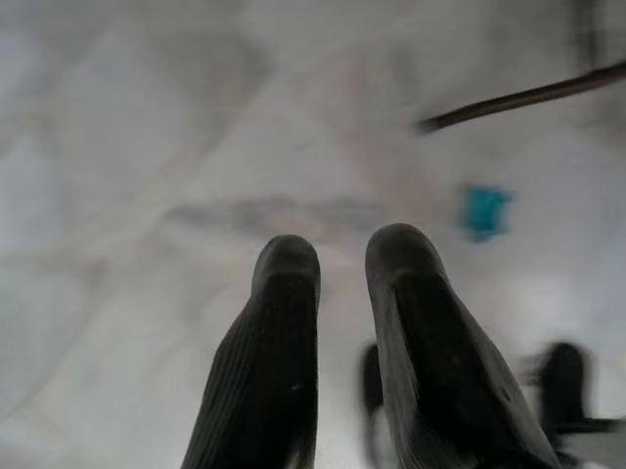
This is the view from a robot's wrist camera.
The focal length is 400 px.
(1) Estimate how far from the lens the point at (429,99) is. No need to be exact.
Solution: About 78cm.
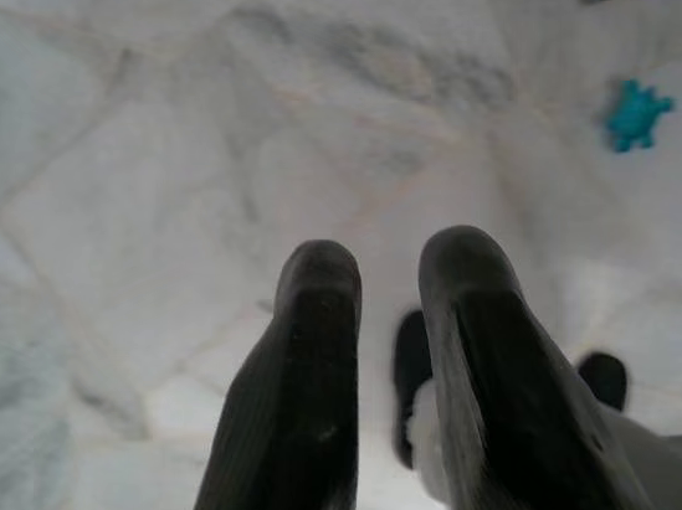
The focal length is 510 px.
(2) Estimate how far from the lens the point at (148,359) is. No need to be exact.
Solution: About 65cm.
